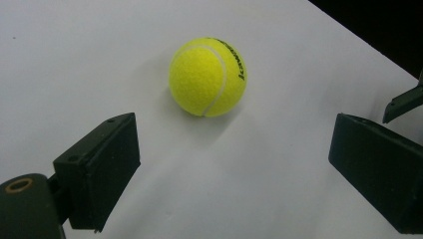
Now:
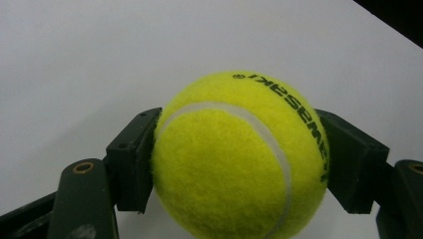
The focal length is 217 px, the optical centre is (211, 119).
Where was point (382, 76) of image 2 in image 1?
[326, 52]
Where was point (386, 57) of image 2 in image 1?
[330, 40]
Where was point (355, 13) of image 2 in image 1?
[309, 9]
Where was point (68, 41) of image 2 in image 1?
[106, 16]
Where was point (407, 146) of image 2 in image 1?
[339, 97]
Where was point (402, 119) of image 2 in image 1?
[337, 81]
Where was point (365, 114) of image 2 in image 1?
[311, 75]
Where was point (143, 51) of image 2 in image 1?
[156, 25]
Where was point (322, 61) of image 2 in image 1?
[282, 39]
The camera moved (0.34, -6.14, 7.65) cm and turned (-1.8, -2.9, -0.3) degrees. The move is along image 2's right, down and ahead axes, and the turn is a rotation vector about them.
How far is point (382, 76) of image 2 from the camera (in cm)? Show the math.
In image 1: (326, 52)
Lens distortion: small
Corrected for the turn = (326, 52) rotated by (1.8, 2.9, 0.3) degrees = (342, 43)
Parallax in x = 342 - 382 = -40 px
Pixels from centre = 342 - 211 = 131 px
Depth = (focal length * move right - pixels from centre * move ahead) / parallax = (217 * 0.34 - 131 * 7.65) / (-40) = (73.78 - 1002.15) / (-40) = -928.37 / (-40) = 23.2 cm
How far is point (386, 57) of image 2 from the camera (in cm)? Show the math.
In image 1: (330, 40)
Lens distortion: small
Corrected for the turn = (330, 40) rotated by (1.8, 2.9, 0.3) degrees = (347, 30)
Parallax in x = 347 - 386 = -39 px
Pixels from centre = 347 - 211 = 136 px
Depth = (focal length * move right - pixels from centre * move ahead) / parallax = (217 * 0.34 - 136 * 7.65) / (-39) = (73.78 - 1040.4) / (-39) = -966.62 / (-39) = 24.8 cm
